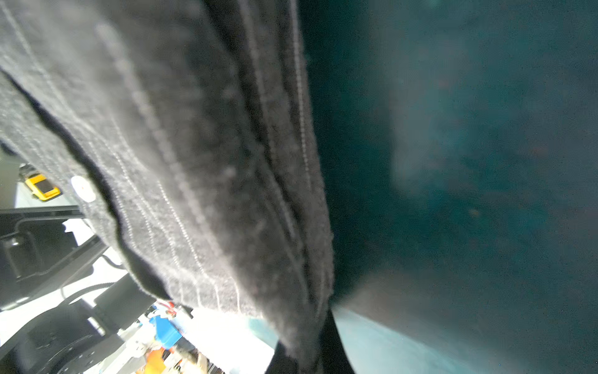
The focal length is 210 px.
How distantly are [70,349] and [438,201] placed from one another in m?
0.40

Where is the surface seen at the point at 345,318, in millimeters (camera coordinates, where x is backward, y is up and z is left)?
(-99, -60, -19)

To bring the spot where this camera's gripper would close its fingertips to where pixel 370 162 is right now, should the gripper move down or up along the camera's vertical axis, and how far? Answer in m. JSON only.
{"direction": "up", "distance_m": 0.055}

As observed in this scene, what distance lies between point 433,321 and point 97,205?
14.3cm

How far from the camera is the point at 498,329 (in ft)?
0.19

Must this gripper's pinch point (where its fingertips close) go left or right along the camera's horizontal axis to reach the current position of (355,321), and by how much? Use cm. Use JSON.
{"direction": "right", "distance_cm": 2.4}

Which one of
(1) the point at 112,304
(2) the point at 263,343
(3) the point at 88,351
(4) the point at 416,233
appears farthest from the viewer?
(1) the point at 112,304

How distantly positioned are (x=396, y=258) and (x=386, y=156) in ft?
0.10

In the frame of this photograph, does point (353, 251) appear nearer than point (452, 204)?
No

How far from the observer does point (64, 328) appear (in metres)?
0.25

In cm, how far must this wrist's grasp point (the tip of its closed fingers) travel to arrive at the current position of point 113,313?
35.2

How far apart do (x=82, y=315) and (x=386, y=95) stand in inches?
16.79

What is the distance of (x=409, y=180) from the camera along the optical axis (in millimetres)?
50

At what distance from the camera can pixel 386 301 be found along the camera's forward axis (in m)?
0.08

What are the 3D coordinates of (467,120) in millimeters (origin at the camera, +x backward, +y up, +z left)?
(-38, 10, -30)

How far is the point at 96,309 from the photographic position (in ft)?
0.93

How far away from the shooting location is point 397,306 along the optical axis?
2.95 inches

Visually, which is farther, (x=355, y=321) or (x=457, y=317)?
(x=355, y=321)

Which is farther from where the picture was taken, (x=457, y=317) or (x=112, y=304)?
(x=112, y=304)

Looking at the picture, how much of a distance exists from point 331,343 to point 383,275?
0.085 ft

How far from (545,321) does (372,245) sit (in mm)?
41

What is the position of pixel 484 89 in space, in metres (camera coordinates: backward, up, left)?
(-0.035, 0.014, -0.030)

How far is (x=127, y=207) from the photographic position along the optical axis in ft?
0.30

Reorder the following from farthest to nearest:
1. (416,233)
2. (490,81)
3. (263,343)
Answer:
(263,343) → (416,233) → (490,81)

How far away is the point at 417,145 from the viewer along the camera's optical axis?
4.5 cm

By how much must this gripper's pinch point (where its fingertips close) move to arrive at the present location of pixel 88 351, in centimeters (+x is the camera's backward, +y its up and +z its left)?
(-16.4, -14.6, 26.6)

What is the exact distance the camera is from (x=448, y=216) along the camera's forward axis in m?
0.05
